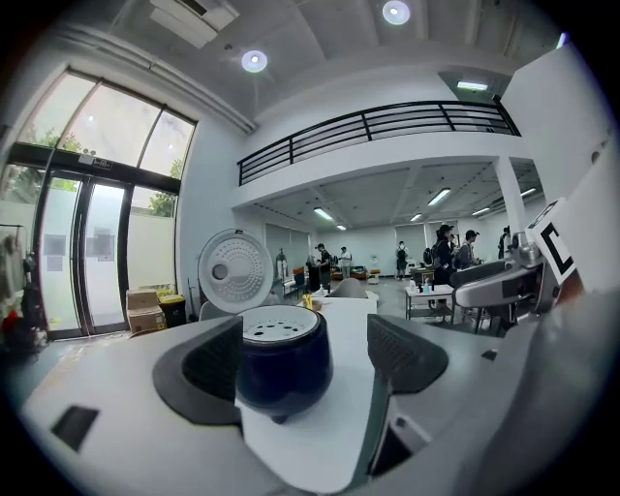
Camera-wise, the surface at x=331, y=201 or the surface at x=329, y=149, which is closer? surface at x=329, y=149
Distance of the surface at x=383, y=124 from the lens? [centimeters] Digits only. 233
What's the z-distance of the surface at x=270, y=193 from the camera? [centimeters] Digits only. 316
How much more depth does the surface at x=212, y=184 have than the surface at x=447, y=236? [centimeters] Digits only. 70
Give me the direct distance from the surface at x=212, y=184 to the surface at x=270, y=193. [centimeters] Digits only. 163
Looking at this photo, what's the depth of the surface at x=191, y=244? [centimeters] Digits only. 272
